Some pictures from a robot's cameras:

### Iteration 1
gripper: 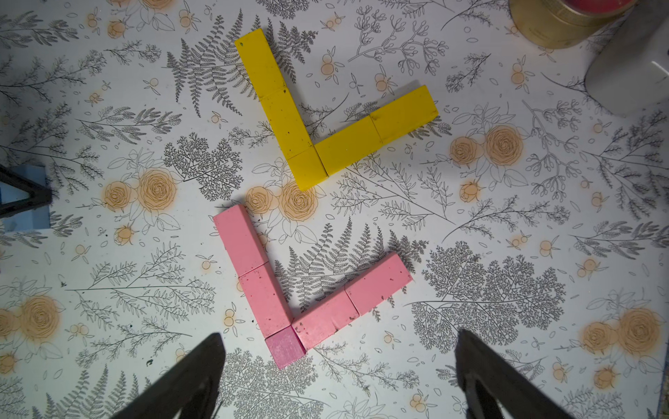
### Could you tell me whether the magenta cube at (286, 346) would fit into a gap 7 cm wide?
yes


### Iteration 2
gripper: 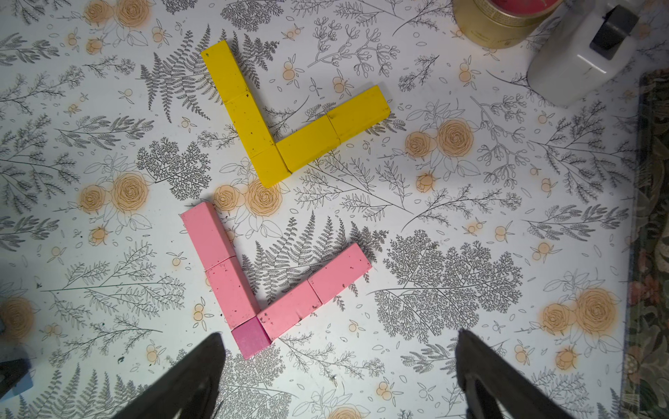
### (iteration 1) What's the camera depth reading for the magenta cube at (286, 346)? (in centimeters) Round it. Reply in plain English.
Close to 23 cm.

